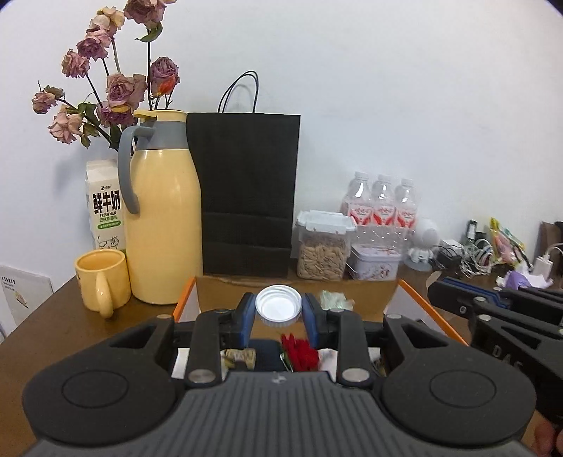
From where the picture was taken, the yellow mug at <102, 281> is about 319 millimeters away.
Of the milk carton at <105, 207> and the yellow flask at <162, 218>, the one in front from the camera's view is the yellow flask.
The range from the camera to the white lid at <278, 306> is 142 millimeters.
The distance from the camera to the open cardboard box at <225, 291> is 375 millimeters.
